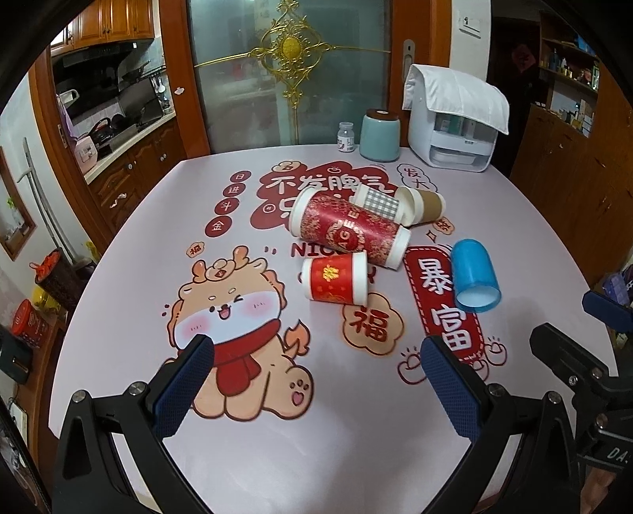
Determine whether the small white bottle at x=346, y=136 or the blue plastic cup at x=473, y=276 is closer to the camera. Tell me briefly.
The blue plastic cup, I think.
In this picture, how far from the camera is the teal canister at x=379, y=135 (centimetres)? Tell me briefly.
55.3 centimetres.
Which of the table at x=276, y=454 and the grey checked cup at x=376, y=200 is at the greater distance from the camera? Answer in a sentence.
My answer is the grey checked cup.
